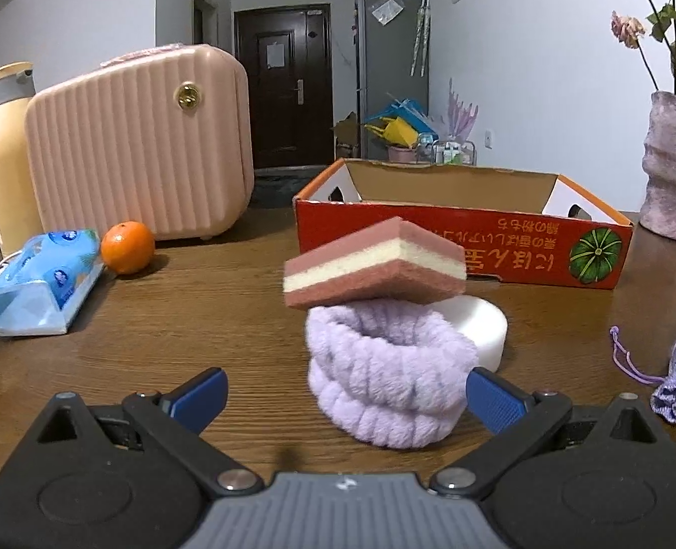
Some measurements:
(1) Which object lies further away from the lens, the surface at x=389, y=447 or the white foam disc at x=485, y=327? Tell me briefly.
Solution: The white foam disc at x=485, y=327, by depth.
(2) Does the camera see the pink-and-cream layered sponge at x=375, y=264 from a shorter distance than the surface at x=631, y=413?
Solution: No
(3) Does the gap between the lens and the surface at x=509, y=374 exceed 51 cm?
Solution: No
